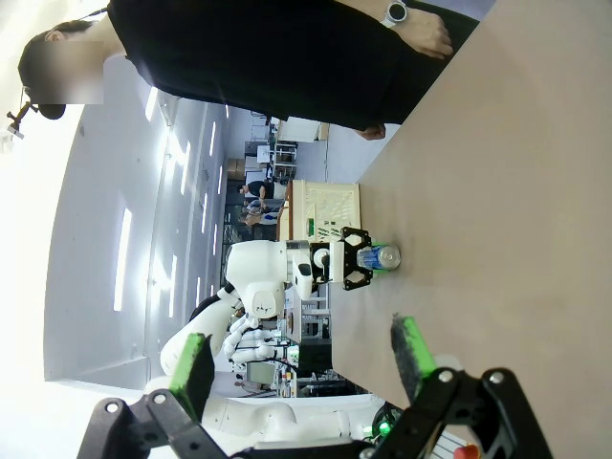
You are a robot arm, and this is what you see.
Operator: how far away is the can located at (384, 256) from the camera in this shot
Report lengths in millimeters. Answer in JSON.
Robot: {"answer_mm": 641}
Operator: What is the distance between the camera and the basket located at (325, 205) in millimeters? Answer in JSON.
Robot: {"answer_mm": 867}
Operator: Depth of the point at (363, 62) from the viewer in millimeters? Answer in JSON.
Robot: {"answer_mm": 569}
